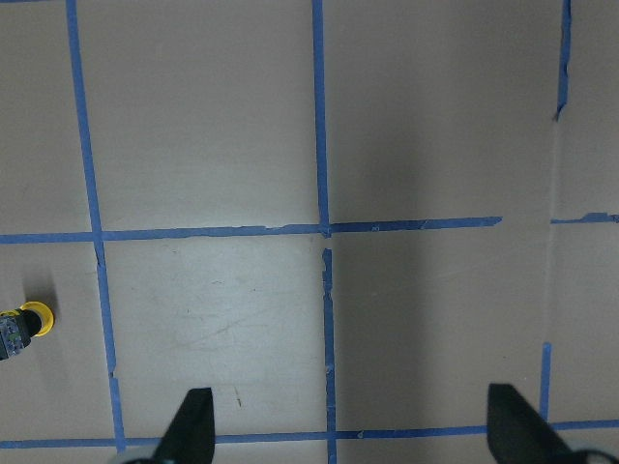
Could you work out the distance between the surface at column 23, row 143 and the surface at column 591, row 211, in inches?
Answer: About 23.4 inches.
Could you work out the distance between the surface at column 376, row 287 and the surface at column 328, row 118, in inches?
Answer: About 7.3 inches.
Could you work out the distance between the surface at column 97, row 112 and the surface at column 420, row 412, in inches?
Answer: About 18.7 inches.
From the camera, how far is the surface at column 376, row 287, in inches?
Answer: About 19.1 inches.
How far away does the surface at column 328, row 118 sit from the point where this was shot, in inches?
Answer: About 17.9 inches.
